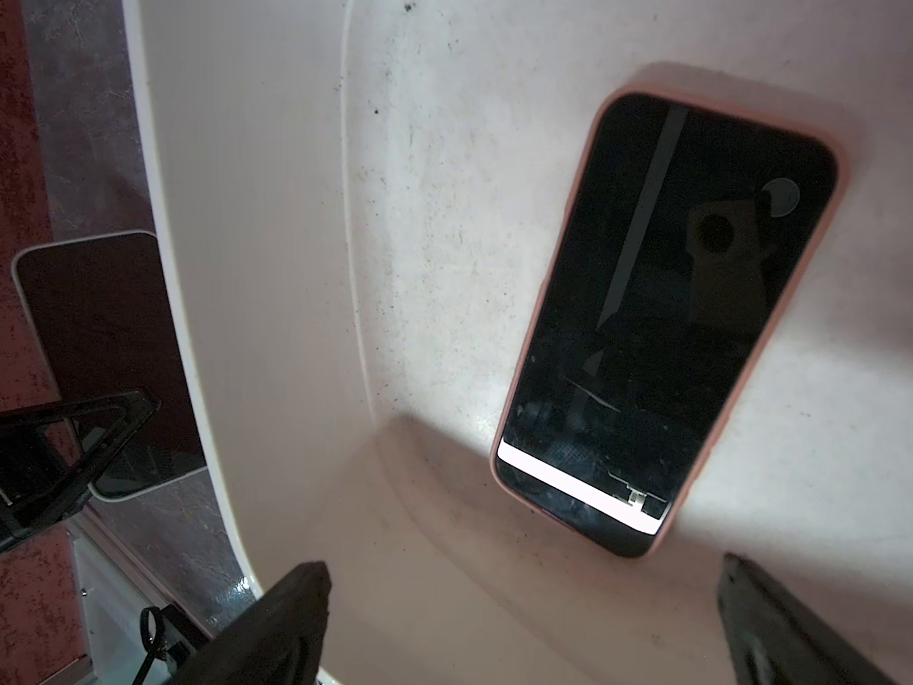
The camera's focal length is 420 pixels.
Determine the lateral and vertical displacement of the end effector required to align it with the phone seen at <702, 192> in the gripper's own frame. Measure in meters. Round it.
right: 0.06, up: 0.07

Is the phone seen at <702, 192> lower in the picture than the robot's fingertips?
no

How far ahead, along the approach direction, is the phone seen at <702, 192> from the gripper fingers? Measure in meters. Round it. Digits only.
0.08

